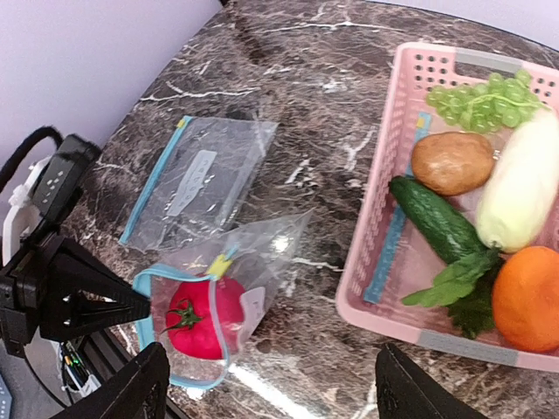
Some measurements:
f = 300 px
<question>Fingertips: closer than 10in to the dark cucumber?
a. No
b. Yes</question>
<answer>b.</answer>
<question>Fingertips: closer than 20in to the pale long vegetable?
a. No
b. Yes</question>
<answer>b.</answer>
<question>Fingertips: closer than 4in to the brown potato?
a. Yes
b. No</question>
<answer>b.</answer>
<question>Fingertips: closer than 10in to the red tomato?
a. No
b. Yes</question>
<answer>b.</answer>
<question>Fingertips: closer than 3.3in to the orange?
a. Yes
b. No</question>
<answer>b.</answer>
